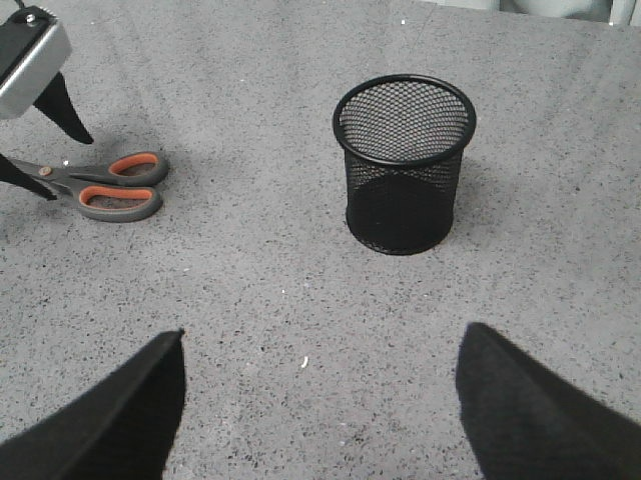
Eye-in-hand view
Operator: What is the projected distance from the fingertips to the scissors at (110, 180) along the approach direction in cm? Just the number.
Robot: 31.6
Operator: What lateral offset do the fingertips have to make up to be aligned with the scissors at (110, 180) in cm?
Robot: left by 18.0
